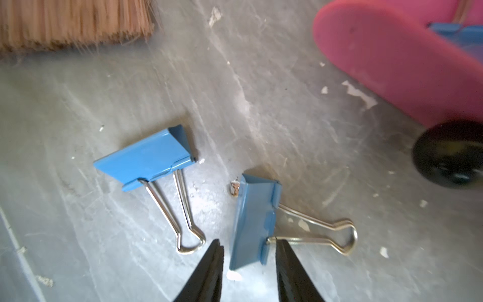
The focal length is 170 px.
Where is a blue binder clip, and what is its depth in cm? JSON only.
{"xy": [155, 157], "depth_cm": 10.4}
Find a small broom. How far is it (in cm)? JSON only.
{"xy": [88, 26], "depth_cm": 10.3}
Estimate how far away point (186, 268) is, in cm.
12.3
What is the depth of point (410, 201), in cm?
10.8
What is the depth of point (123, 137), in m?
0.118
